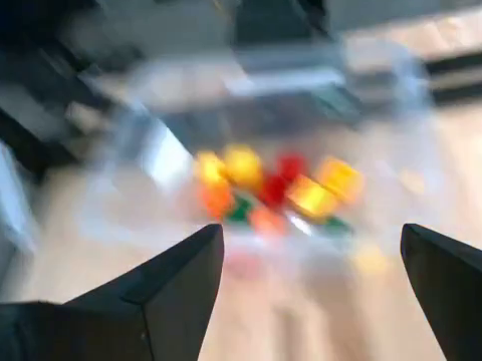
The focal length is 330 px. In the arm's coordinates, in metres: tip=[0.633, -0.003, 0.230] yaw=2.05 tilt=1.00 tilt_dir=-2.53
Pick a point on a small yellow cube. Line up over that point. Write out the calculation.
Small yellow cube: pixel (337, 176)
Going straight down, the gripper lands at: (349, 348)
Gap right in the picture ≈ 0.008 m, ignoring height (the point only appears left of the landing spot because of the viewpoint)
Gap up in the picture ≈ 0.169 m
Picture right, in the arm's axes = (cos(yaw), sin(yaw)) = (cos(2.05), sin(2.05)) = (-0.461, 0.887)
Picture up, in the arm's axes = (-sin(yaw), cos(yaw)) = (-0.887, -0.461)
Move = gap right · picture right + gap up · picture up = 0.008 · (-0.461, 0.887) + 0.169 · (-0.887, -0.461) = (-0.154, -0.071) m
Target = tip + move = (0.633, -0.003) + (-0.154, -0.071) = (0.479, -0.074) m
Length of the move = √((-0.154)² + (-0.071)²) = 0.170 m
Lined up before the move (within 0.02 m)? 0.170 ≥ 0.02, so no
